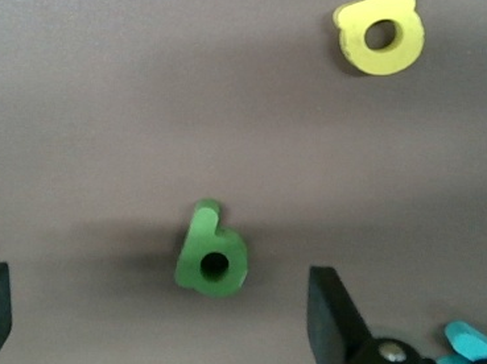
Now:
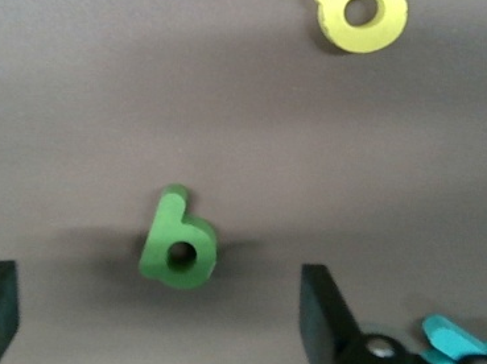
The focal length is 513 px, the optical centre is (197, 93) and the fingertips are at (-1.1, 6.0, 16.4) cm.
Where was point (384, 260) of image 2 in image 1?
[406, 267]
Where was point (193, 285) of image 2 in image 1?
[226, 293]
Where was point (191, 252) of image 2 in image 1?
[223, 262]
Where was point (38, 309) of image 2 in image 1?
[78, 316]
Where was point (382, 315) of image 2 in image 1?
[404, 321]
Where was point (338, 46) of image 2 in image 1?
[359, 69]
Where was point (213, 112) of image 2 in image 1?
[242, 131]
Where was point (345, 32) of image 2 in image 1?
[365, 55]
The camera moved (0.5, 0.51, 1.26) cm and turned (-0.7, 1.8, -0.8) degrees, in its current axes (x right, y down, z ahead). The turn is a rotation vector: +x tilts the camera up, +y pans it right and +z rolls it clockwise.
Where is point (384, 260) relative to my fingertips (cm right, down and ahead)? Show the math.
In image 1: (406, 267)
Lens distortion: small
Corrected for the turn = (406, 267) rotated by (0.7, -1.8, 0.8) degrees = (384, 261)
Disparity in y = 261 − 260 = 1 px, too small to triangulate
Depth ≈ 17.2 cm
Right of the camera = (x − centre x) × depth ÷ focal length = (384 − 197) × 17.2 ÷ 513 = 6.3 cm
Down from the camera = (y − centre y) × depth ÷ focal length = (260 − 93) × 17.2 ÷ 513 = 5.6 cm
From the fingertips = (right, down, depth) − fingertips = (6.3, 5.6, 17.2) − (-1.1, 6.0, 16.4) = (7.4, -0.4, 0.8) cm
Is that point where the fingertips would close? no
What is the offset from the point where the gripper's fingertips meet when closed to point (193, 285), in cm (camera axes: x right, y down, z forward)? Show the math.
In image 1: (226, 293)
Lens distortion: small
Corrected for the turn = (226, 293) rotated by (0.7, -1.8, 0.8) degrees = (207, 286)
Disparity in x = 207 − 193 = 14 px
Pixels from centre = 207 − 197 = 10 px
Depth = (focal length × move right − pixels from centre × move ahead) ÷ disparity = (513 × 0.5 − 10 × 1.26) ÷ 14 = (256.5 − 12.6) ÷ 14 = 243.9 ÷ 14 = 17.4 cm
Right of the camera = (x − centre x) × depth ÷ focal length = (193 − 197) × 17.4 ÷ 513 = -0.1 cm
Down from the camera = (y − centre y) × depth ÷ focal length = (285 − 93) × 17.4 ÷ 513 = 6.5 cm
From the fingertips = (right, down, depth) − fingertips = (-0.1, 6.5, 17.4) − (-1.1, 6.0, 16.4) = (1.0, 0.5, 1.0) cm
Is that point where the fingertips would close? maybe
